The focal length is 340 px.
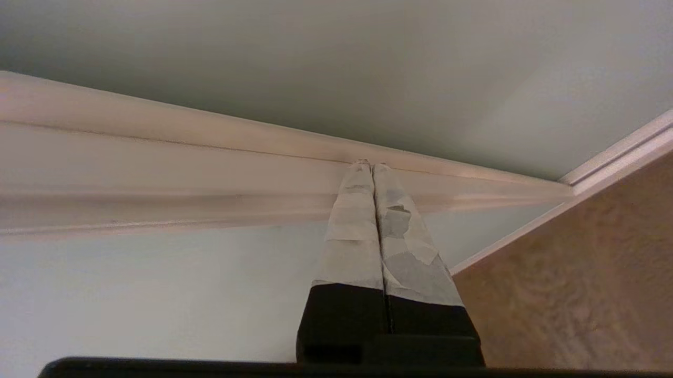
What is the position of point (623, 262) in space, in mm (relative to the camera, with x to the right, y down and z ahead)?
(599, 152, 695)

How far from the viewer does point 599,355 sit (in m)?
0.705

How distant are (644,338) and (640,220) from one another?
0.236 m

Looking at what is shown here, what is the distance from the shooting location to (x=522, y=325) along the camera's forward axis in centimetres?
78.8

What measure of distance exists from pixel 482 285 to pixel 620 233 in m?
0.311

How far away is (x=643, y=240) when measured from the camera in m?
0.678

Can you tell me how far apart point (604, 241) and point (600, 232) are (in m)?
0.020

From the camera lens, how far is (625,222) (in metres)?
0.698

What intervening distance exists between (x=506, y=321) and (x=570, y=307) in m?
0.140

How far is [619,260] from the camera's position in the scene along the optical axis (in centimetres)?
69.9

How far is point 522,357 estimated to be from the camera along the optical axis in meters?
0.782

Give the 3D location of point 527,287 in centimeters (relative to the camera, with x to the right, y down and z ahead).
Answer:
(44.7, 23.3, 78.9)

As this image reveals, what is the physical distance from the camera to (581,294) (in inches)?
28.86

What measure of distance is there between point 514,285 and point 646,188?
1.107 feet

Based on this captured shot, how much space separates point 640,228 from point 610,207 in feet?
0.213

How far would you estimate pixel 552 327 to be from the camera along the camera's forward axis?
2.475 feet

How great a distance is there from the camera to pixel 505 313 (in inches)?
32.08

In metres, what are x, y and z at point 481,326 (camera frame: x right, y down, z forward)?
(0.363, 0.347, 0.846)
